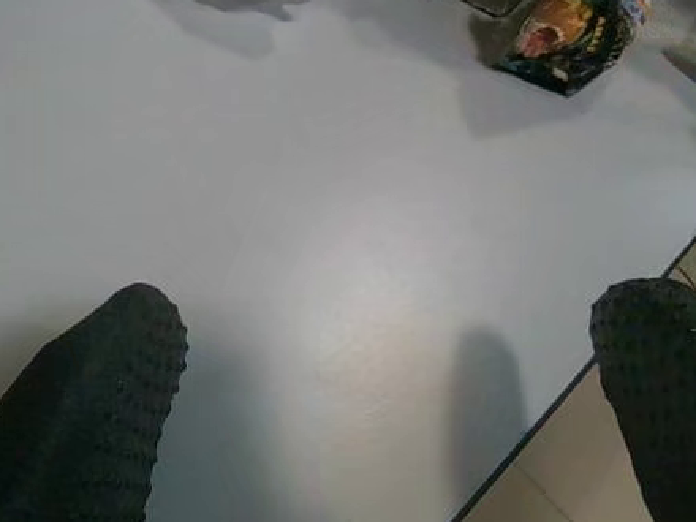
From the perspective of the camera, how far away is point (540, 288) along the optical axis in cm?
15.2

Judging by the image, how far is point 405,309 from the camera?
0.136 m

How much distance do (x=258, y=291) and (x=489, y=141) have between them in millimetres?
89

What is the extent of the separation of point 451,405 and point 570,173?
9.0 cm

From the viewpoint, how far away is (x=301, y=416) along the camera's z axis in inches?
4.58

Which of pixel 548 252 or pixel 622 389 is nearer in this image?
pixel 622 389

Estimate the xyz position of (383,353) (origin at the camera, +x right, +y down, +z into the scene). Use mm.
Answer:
(7, 19, 129)

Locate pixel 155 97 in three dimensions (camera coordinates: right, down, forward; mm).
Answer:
(-46, -39, 150)

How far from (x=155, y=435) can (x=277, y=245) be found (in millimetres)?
58

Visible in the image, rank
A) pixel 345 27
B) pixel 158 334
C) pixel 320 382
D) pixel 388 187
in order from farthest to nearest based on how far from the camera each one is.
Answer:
pixel 345 27 > pixel 388 187 > pixel 320 382 > pixel 158 334

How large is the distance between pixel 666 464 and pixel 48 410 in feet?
0.235

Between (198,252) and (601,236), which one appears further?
(601,236)

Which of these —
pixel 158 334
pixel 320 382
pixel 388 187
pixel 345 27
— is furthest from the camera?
pixel 345 27

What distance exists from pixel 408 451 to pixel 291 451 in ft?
0.073

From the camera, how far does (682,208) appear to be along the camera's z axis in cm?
19.4

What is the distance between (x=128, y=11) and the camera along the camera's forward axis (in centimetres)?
16.4

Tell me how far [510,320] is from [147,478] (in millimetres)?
88

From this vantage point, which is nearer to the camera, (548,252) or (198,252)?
(198,252)

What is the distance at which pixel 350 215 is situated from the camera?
14.6 centimetres

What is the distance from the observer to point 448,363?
13.2 centimetres

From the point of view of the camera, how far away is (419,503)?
4.51 inches

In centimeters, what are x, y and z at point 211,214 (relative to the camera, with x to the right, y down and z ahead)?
(-2.9, -1.0, 13.5)

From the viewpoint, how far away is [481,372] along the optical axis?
0.133 metres
